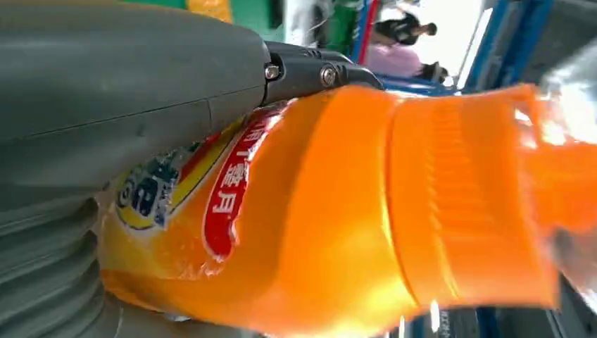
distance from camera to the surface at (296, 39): 0.96 m
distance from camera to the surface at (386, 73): 2.72 m
